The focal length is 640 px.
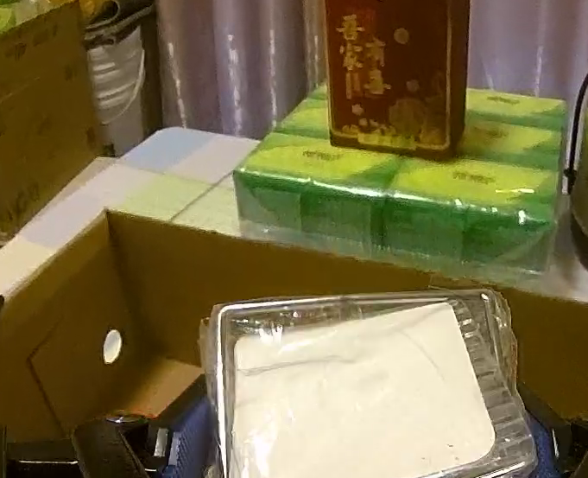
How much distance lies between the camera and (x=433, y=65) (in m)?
0.473

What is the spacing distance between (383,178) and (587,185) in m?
0.186

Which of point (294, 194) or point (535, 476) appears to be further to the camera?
point (294, 194)

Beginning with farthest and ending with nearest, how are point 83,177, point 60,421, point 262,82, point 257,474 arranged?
point 262,82 > point 83,177 > point 60,421 > point 257,474

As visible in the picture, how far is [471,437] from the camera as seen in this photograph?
10.9 cm

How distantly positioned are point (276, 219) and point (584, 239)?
270 millimetres

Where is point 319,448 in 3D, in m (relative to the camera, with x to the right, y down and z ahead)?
(0.004, 0.038, 0.112)

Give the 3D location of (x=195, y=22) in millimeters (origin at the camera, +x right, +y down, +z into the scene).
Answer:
(-270, -576, 1654)

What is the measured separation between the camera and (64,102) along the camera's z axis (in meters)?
1.385

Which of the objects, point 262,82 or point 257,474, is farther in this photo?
point 262,82

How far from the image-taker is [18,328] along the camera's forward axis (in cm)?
35.9

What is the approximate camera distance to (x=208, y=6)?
1.628 meters

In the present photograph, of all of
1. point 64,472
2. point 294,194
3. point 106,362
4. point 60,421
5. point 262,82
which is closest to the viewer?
point 64,472

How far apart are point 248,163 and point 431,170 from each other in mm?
151

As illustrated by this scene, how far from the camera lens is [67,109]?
4.611 feet

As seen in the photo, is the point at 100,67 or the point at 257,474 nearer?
the point at 257,474

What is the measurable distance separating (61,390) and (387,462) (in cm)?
34.3

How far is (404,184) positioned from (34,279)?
0.281 meters

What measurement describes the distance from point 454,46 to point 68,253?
0.318 meters

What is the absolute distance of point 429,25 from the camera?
456 millimetres

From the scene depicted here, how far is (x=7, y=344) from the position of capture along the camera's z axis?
35.1 centimetres

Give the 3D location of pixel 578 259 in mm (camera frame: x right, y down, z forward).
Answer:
(256, 20, 546)

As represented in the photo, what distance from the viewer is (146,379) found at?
46.9 cm
